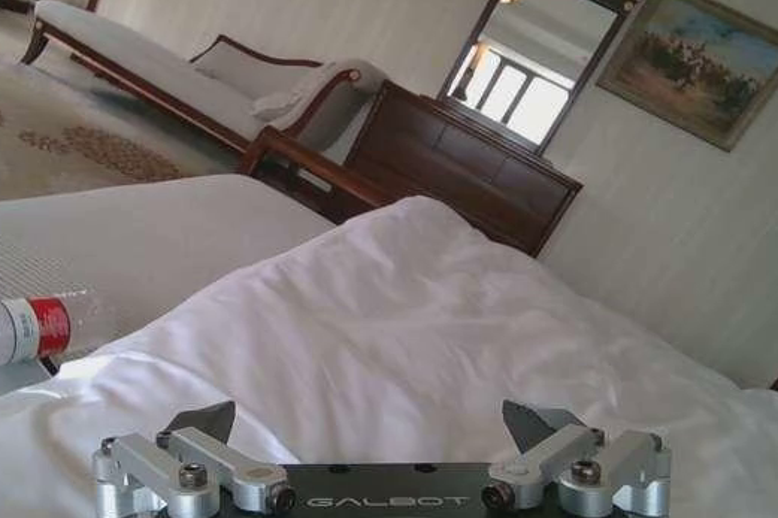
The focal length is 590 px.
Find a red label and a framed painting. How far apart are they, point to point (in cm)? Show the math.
Red label: at (48, 308), depth ≈ 59.0 cm
Framed painting: at (696, 61), depth ≈ 313.3 cm
Gap across the image ≈ 250.9 cm
Depth gap = 313.3 - 59.0 = 254.3 cm
Straight-line distance = sqrt(gap across the image^2 + depth gap^2) = sqrt(250.9^2 + 254.3^2) = 357.2 cm
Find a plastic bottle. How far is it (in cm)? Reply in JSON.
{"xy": [26, 329], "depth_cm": 56.2}
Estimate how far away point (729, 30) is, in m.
3.065
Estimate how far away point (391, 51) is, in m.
3.540
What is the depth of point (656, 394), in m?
1.001
